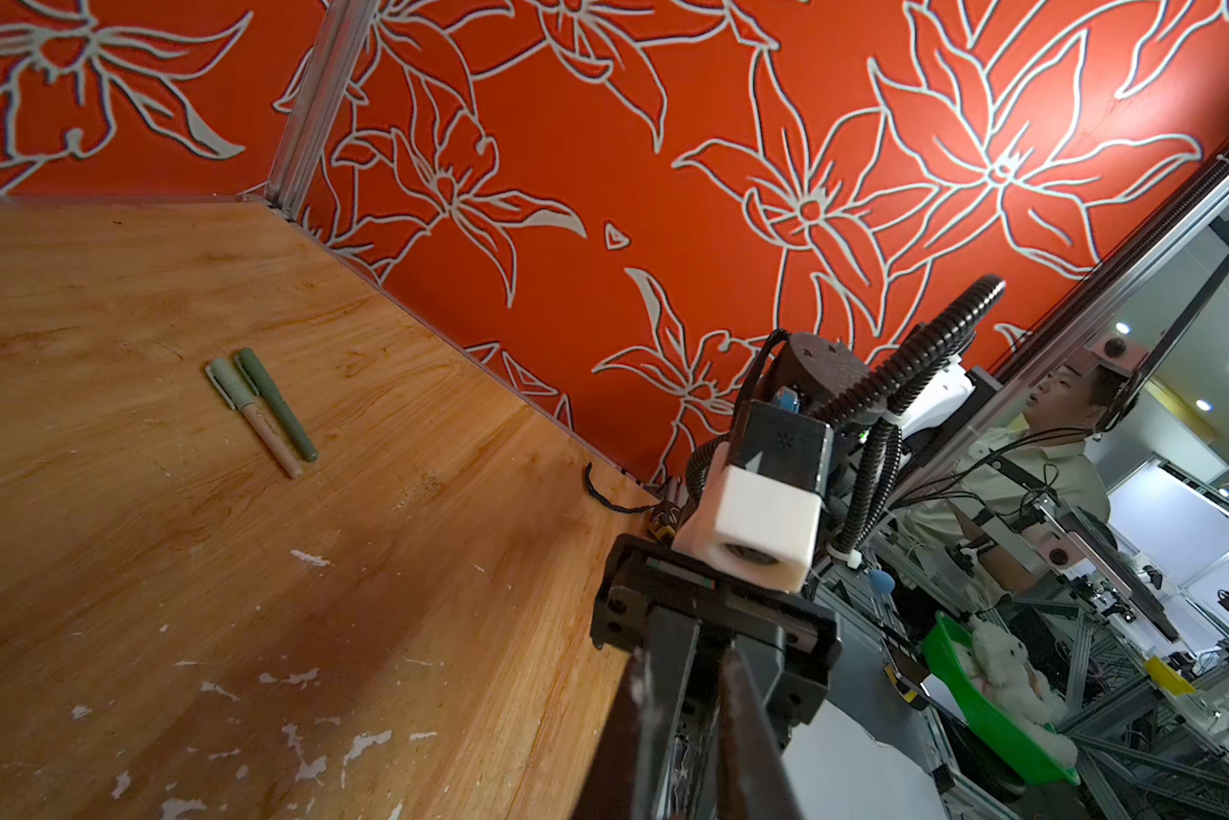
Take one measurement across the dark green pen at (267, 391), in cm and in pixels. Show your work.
Physical size ≈ 13.0 cm
Edge pixels: (239, 350), (314, 460)
Apparent size = √((314 − 239)² + (460 − 350)²) = 133 px
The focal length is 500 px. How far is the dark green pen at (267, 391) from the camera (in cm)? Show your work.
Depth = focal length × physical size ÷ apparent size = 500 × 13.0 ÷ 133 = 48.9 cm
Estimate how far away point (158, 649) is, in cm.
30.2
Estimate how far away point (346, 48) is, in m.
0.679
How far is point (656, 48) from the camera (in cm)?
65.0
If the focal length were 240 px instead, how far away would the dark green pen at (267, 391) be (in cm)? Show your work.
Depth = focal length × physical size ÷ apparent size = 240 × 13.0 ÷ 133 = 23.5 cm
